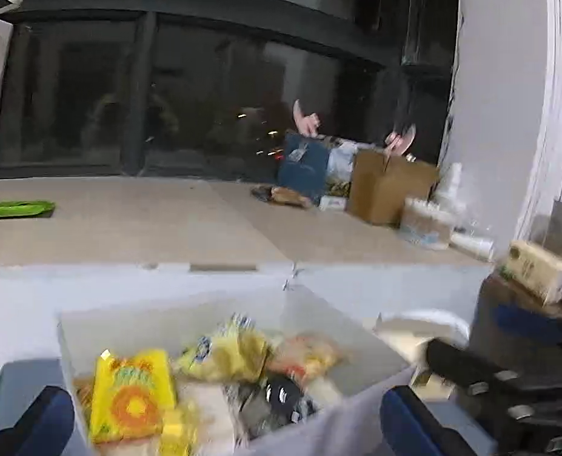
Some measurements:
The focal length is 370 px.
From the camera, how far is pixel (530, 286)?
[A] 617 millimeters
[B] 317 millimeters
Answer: A
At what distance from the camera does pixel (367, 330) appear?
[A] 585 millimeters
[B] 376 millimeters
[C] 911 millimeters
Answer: B
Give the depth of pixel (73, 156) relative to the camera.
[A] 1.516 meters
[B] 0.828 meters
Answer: B
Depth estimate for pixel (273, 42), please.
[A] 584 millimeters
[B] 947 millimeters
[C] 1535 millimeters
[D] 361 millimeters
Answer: B
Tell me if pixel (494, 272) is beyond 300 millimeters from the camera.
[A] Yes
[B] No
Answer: A
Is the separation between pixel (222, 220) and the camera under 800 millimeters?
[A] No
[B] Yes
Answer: B
